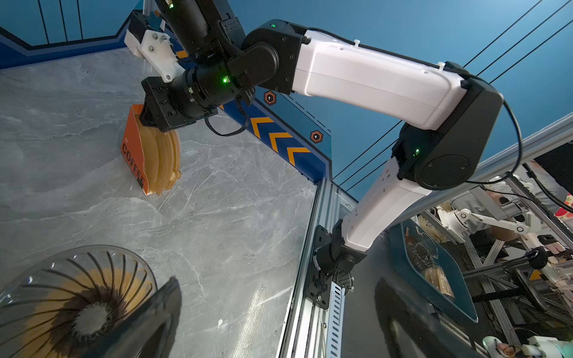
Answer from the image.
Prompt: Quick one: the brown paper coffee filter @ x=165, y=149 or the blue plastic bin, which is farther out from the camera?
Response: The blue plastic bin.

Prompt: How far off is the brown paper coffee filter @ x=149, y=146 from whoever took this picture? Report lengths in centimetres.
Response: 36.2 centimeters.

